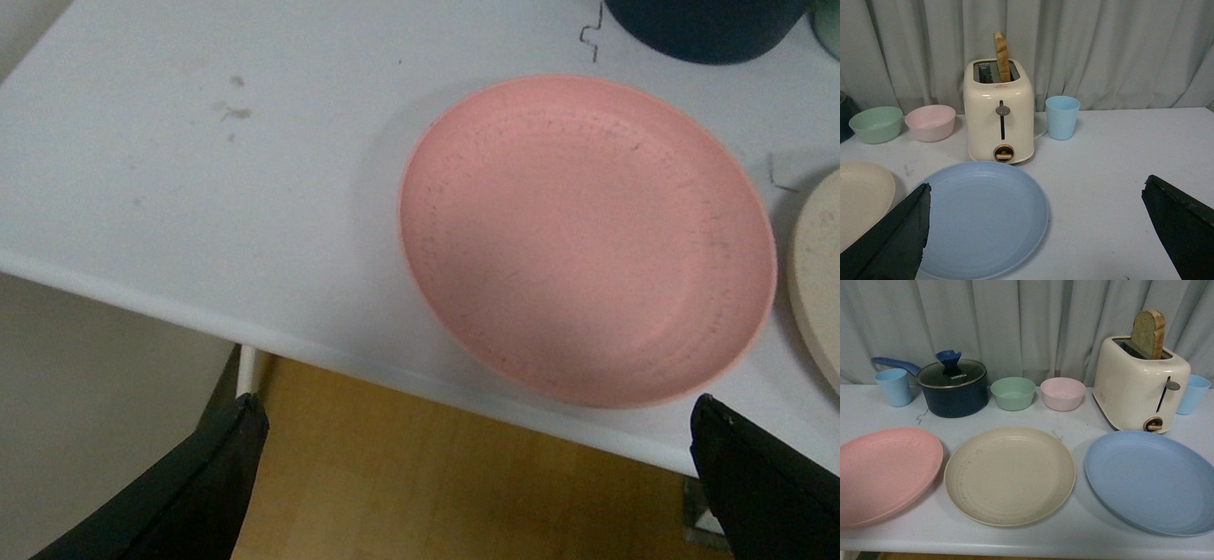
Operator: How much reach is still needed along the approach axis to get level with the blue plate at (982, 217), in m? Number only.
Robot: 0.204
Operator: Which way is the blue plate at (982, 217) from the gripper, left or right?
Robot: left
